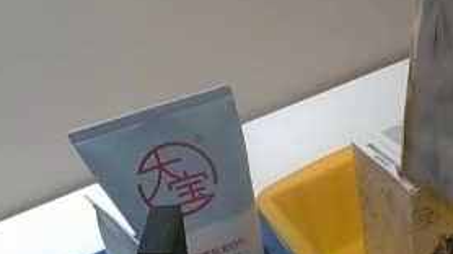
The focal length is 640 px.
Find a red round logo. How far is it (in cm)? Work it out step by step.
Position in the image: (175, 170)
Opposite edges: (139, 178), (217, 178)
Size in pixels = 217 - 139 = 78 px
Physical size ~ 3.2 cm
Distance from the camera = focal length * physical size / size in pixels = 640 * 3.2 / 78 = 26.3 cm
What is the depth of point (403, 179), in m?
0.323
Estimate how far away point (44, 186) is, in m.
0.548
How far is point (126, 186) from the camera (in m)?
0.260
